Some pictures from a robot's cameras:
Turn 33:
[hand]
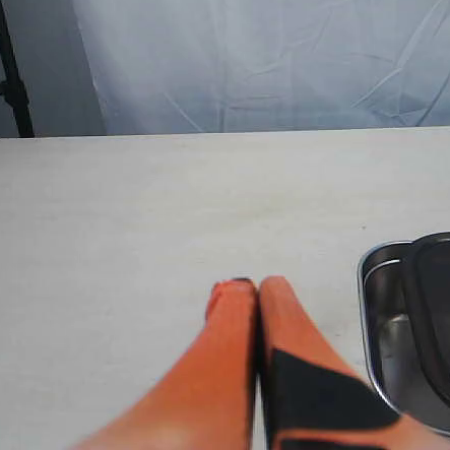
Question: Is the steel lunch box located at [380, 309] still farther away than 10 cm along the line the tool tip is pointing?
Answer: Yes

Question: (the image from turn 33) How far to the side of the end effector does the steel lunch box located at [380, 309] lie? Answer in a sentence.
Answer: Compared with the fingertips, the steel lunch box located at [380, 309] sits off to the side by 9.1 cm to the right.

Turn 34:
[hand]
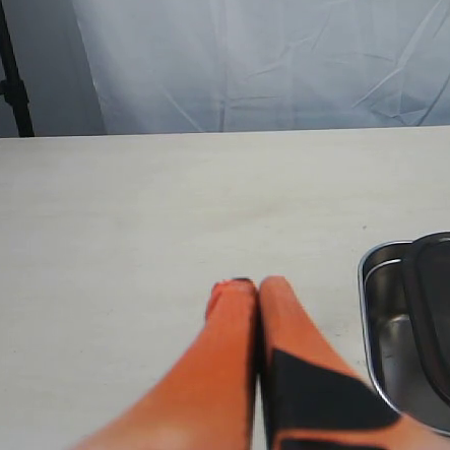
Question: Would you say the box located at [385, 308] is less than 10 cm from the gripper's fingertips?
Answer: No

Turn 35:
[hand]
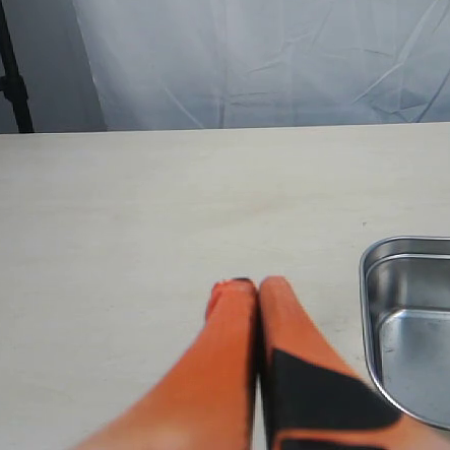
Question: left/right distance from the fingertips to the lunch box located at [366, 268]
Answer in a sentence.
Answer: Taken left-right from the claw, the lunch box located at [366, 268] is located 7.8 cm to the right.

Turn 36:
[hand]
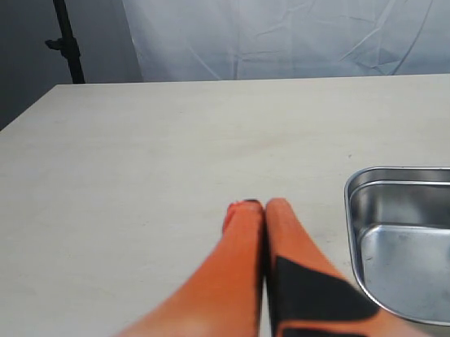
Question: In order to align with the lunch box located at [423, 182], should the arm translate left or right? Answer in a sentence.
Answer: For alignment with the lunch box located at [423, 182], the direction of travel is right.

